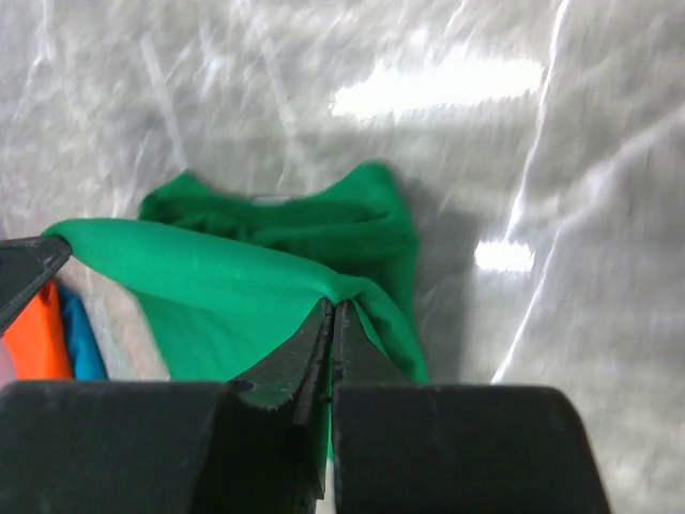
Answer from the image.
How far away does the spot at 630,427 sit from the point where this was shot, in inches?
I'd say 7.4 in.
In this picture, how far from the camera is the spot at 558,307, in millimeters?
Maybe 188 mm.
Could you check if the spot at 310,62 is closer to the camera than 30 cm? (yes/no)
Yes.
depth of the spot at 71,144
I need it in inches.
It's 15.4 in away.
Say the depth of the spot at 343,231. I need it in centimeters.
Looks like 21.3 cm.
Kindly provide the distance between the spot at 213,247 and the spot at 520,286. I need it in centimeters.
It comes to 14.7 cm.
